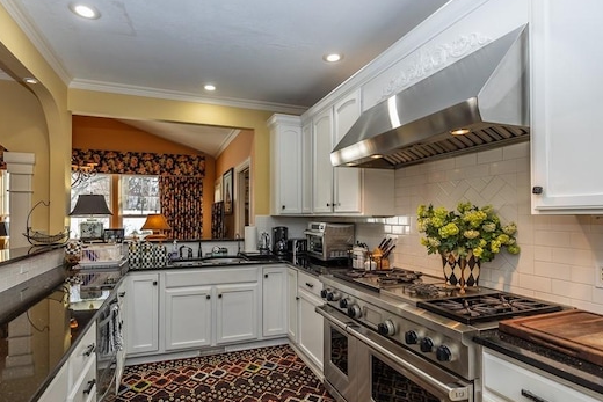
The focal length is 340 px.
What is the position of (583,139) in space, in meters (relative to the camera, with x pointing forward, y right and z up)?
(1.34, 1.02, 0.22)

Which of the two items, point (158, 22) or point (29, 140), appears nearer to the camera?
point (158, 22)

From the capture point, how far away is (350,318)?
2.19 metres

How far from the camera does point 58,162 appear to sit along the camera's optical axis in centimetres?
304

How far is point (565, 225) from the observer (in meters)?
1.72

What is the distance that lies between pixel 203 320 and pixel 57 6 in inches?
104

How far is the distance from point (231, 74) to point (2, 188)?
5.36m

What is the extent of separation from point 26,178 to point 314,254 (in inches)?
111

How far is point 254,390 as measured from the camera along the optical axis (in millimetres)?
2544

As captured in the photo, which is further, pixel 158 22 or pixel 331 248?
pixel 331 248

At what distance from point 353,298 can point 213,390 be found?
1341 mm

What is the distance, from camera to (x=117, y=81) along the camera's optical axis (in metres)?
3.30

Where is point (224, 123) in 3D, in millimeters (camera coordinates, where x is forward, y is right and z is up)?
(3865, -886, 875)

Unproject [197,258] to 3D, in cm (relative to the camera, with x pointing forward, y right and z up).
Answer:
(364, -114, -64)

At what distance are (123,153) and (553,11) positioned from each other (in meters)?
6.34

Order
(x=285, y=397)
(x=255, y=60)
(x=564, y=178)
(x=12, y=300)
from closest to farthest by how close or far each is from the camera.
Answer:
(x=564, y=178)
(x=12, y=300)
(x=285, y=397)
(x=255, y=60)

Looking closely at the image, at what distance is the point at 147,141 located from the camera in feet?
21.0

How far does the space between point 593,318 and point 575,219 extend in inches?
17.7

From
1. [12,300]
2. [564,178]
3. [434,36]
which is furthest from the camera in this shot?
[434,36]

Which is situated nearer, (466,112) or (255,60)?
(466,112)

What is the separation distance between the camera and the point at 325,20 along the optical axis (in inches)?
93.3

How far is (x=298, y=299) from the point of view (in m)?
3.14

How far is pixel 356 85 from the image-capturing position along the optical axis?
9.06 feet
